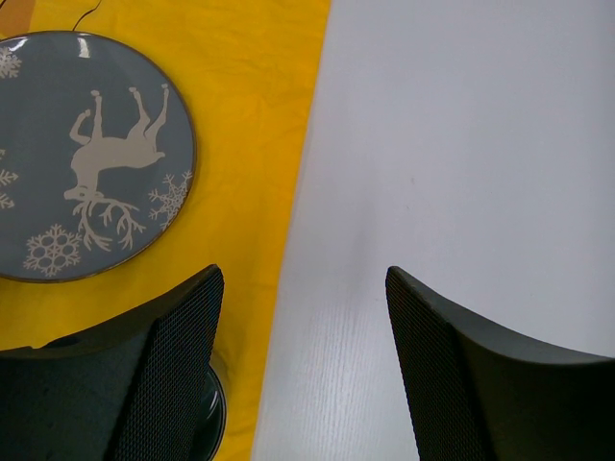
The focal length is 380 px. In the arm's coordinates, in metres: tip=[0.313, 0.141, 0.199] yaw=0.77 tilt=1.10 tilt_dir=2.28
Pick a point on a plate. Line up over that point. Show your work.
Plate: pixel (99, 149)
Spot straight below the gripper: (278, 295)
Error right in the image ≈ -0.157 m
Error up in the image ≈ 0.121 m
Image right, in the arm's axes = (cos(yaw), sin(yaw)) = (cos(0.77), sin(0.77)) = (0.718, 0.696)
Image up, in the arm's axes = (-sin(yaw), cos(yaw)) = (-0.696, 0.718)
Move = error right × image right + error up × image up = -0.157 × (0.718, 0.696) + 0.121 × (-0.696, 0.718) = (-0.197, -0.022) m
New position = tip + move = (0.313, 0.141) + (-0.197, -0.022) = (0.116, 0.119) m
Length of the move = √((-0.197)² + (-0.022)²) = 0.198 m
Lined up already (within 0.02 m)? 0.198 ≥ 0.02, so no
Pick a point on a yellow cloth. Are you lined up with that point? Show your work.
Yellow cloth: pixel (240, 58)
Spot straight below the gripper: (278, 295)
Error right in the image ≈ -0.043 m
Error up in the image ≈ 0.221 m
Image right, in the arm's axes = (cos(yaw), sin(yaw)) = (cos(0.77), sin(0.77)) = (0.718, 0.696)
Image up, in the arm's axes = (-sin(yaw), cos(yaw)) = (-0.696, 0.718)
Move = error right × image right + error up × image up = -0.043 × (0.718, 0.696) + 0.221 × (-0.696, 0.718) = (-0.185, 0.129) m
New position = tip + move = (0.313, 0.141) + (-0.185, 0.129) = (0.128, 0.270) m
Length of the move = √((-0.185)² + 0.129²) = 0.226 m
Lined up (within 0.02 m)? 0.226 ≥ 0.02, so no
